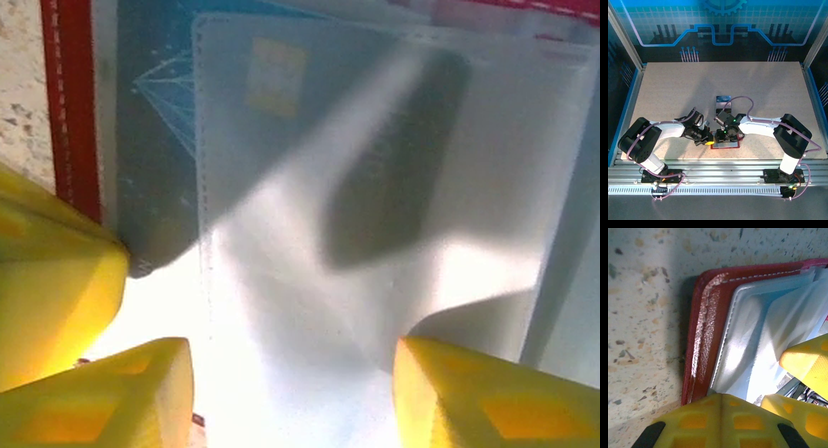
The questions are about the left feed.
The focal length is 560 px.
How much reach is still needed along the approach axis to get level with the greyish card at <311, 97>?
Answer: 1.1 cm.
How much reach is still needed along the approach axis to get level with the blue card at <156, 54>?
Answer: 2.1 cm.
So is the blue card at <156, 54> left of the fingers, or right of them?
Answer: Left.
